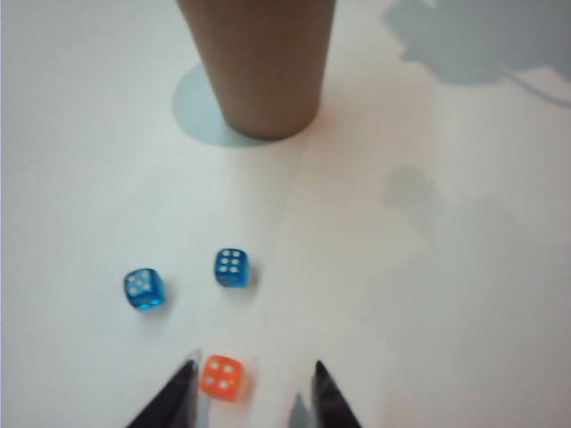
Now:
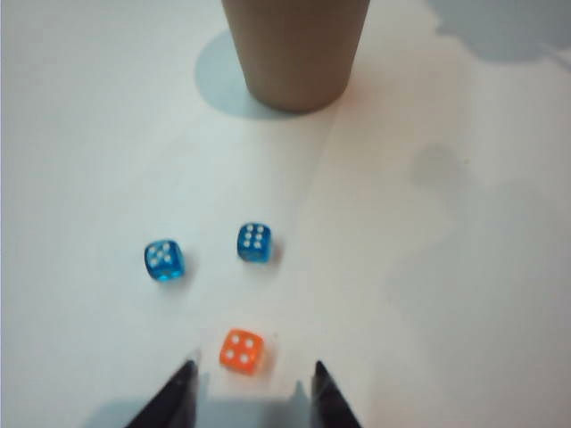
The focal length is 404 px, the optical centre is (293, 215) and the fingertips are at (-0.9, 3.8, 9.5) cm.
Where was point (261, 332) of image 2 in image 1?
[240, 357]
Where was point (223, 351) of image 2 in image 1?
[203, 378]
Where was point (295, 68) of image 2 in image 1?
[264, 97]
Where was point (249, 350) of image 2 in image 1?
[228, 376]
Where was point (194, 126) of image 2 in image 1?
[171, 155]
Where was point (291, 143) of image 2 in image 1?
[265, 168]
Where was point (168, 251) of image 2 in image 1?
[147, 280]
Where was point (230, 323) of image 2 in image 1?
[209, 349]
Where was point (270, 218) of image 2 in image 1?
[246, 242]
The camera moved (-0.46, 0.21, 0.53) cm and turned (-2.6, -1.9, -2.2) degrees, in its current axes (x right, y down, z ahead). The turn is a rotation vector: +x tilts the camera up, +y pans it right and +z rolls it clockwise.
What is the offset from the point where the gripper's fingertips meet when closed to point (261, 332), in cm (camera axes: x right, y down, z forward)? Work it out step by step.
Same point in image 1: (240, 357)
Lens distortion: small
Without the rotation = (240, 357) rotated by (2.6, 1.9, 2.2) degrees = (249, 334)
Parallax in x = 249 − 261 = -12 px
Pixels from centre = 249 − 293 = -44 px
Depth = (focal length × move right − pixels from centre × move ahead) ÷ parallax = (404 × (-0.46) − (-44) × 0.53) ÷ (-12) = (-185.84 − (-23.32)) ÷ (-12) = -162.52 ÷ (-12) = 13.5 cm
Right of the camera = (x − centre x) × depth ÷ focal length = (261 − 293) × 13.5 ÷ 404 = -1.1 cm
Down from the camera = (y − centre y) × depth ÷ focal length = (332 − 215) × 13.5 ÷ 404 = 3.9 cm
From the fingertips = (right, down, depth) − fingertips = (-1.1, 3.9, 13.5) − (-0.9, 3.8, 9.5) = (-0.2, 0.1, 4.0) cm
Between the fingers? no
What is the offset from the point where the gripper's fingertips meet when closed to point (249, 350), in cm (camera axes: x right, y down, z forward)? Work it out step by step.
Same point in image 1: (228, 376)
Lens distortion: small
Without the rotation = (228, 376) rotated by (2.6, 1.9, 2.2) degrees = (237, 352)
Parallax in x = 237 − 249 = -12 px
Pixels from centre = 237 − 293 = -56 px
Depth = (focal length × move right − pixels from centre × move ahead) ÷ parallax = (404 × (-0.46) − (-56) × 0.53) ÷ (-12) = (-185.84 − (-29.68)) ÷ (-12) = -156.16 ÷ (-12) = 13.0 cm
Right of the camera = (x − centre x) × depth ÷ focal length = (249 − 293) × 13.0 ÷ 404 = -1.4 cm
Down from the camera = (y − centre y) × depth ÷ focal length = (350 − 215) × 13.0 ÷ 404 = 4.3 cm
From the fingertips = (right, down, depth) − fingertips = (-1.4, 4.3, 13.0) − (-0.9, 3.8, 9.5) = (-0.5, 0.5, 3.5) cm
Between the fingers? no
